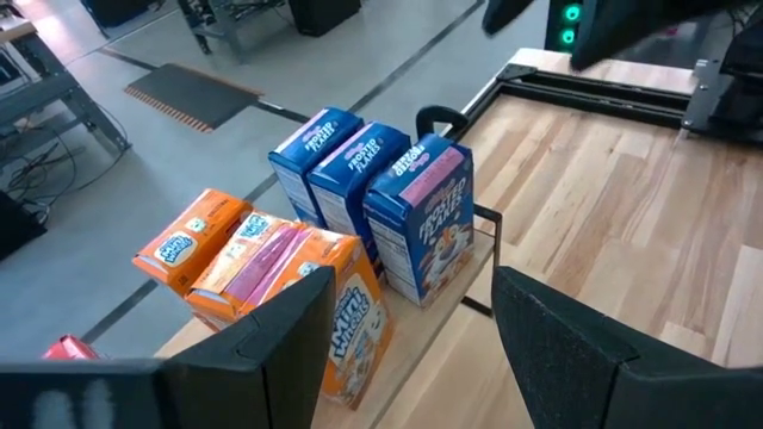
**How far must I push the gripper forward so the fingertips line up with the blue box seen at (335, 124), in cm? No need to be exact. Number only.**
22

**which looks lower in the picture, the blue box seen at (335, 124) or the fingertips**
the fingertips

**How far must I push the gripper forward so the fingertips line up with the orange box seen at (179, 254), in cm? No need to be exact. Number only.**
12

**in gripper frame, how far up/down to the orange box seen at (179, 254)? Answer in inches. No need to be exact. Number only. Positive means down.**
2

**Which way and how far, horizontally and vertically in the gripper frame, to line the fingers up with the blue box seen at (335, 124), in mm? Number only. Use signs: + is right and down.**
[-49, -20]

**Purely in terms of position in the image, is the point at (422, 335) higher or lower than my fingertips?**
lower

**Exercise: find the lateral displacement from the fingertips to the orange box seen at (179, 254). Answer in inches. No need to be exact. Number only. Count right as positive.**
-5

